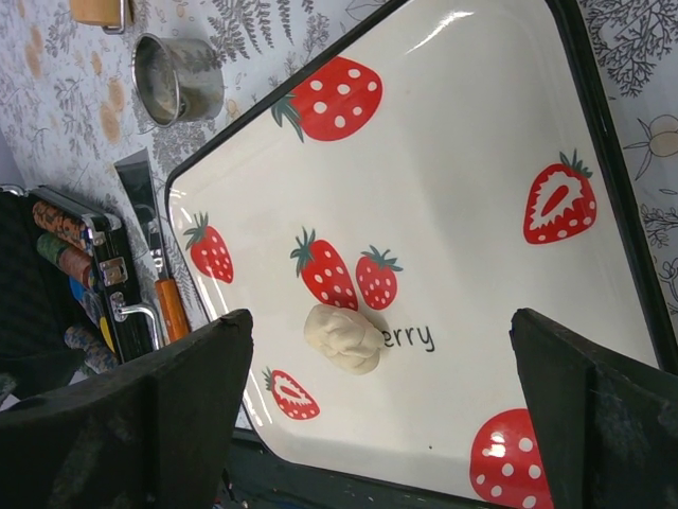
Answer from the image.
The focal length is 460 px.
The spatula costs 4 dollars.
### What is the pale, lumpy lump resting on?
On the strawberry-patterned tray

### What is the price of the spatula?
The spatula costs 4 dollars.

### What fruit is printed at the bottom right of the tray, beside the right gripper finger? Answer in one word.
Strawberry

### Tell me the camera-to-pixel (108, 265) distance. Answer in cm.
approximately 52.0 cm

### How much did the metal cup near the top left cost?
The photo doesn't show what the cup cost, so I can't tell.

